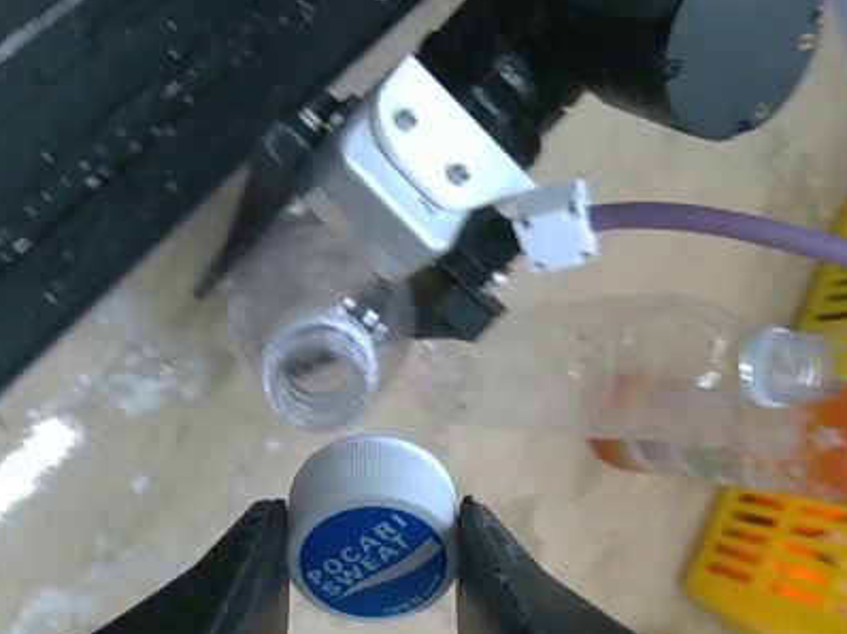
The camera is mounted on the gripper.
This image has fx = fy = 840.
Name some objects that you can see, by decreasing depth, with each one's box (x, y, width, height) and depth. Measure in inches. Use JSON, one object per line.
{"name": "clear plastic bottle", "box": [413, 296, 421, 147], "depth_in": 13.2}
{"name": "clear plastic bottle", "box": [230, 215, 185, 217], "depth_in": 8.3}

